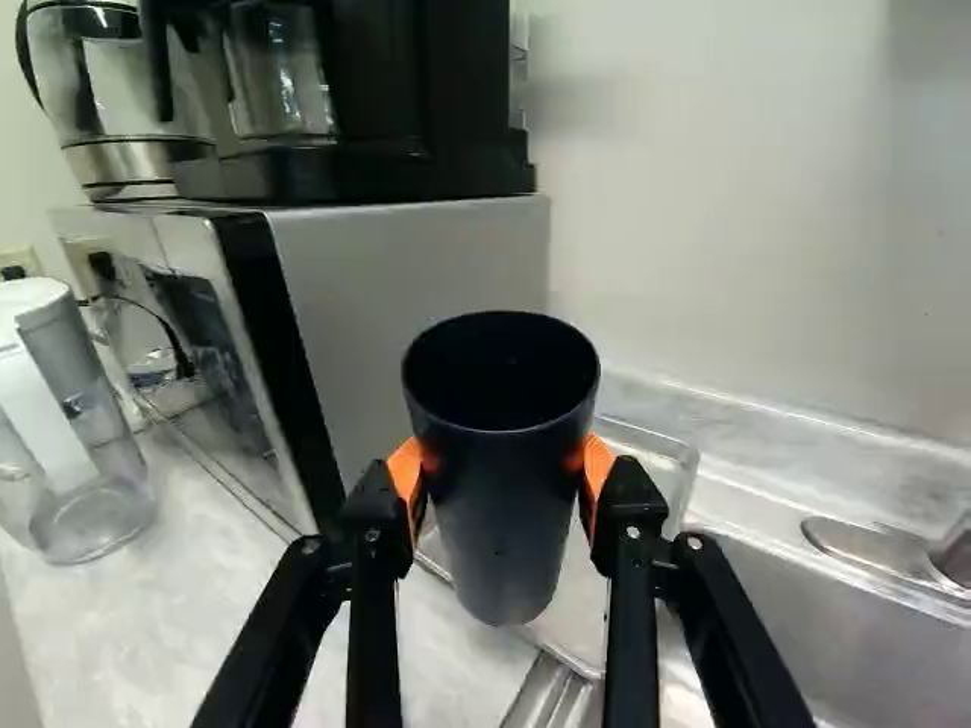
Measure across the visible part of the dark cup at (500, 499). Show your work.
Actual span ≈ 16.8 cm
Edges: (500, 311), (500, 624)
Apparent span = 624 − 311 = 313 px
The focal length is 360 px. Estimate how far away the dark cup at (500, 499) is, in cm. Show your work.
Depth = focal length × actual span / apparent span = 360 × 16.8 / 313 = 19.3 cm
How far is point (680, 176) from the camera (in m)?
0.417
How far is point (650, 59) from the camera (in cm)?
38.9
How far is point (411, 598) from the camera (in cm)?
33.0
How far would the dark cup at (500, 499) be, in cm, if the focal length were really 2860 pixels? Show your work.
Depth = focal length × actual span / apparent span = 2860 × 16.8 / 313 = 153.5 cm
